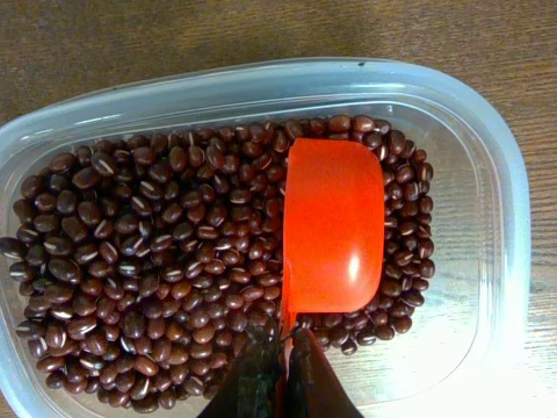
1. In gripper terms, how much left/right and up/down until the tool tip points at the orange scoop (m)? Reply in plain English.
The offset is 0.013m right and 0.026m up.
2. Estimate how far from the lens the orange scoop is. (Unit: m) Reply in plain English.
0.109m or so.
